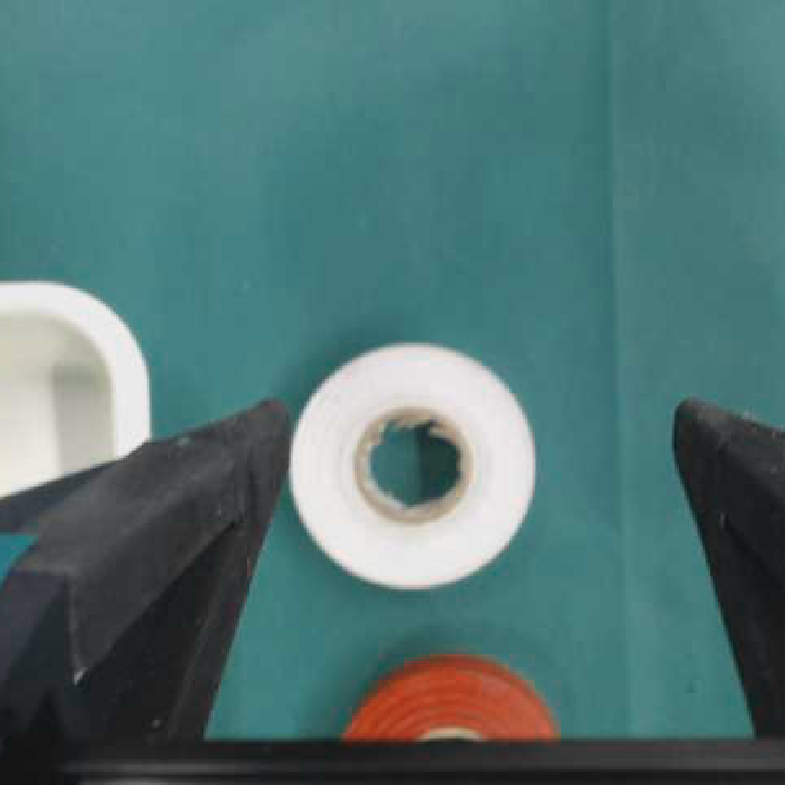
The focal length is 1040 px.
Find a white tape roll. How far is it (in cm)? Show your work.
Position in the image: (422, 547)
Edges: (412, 344), (412, 587)
Size in the image = 587 - 344 = 243 px
Real size ≈ 7.7 cm
Depth = focal length * real size / size in the image = 1040 * 7.7 / 243 = 33.0 cm
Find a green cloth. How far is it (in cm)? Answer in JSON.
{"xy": [643, 205], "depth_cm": 34.3}
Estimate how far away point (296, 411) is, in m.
0.344
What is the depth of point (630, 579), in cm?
34.6
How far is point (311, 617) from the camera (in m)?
0.345
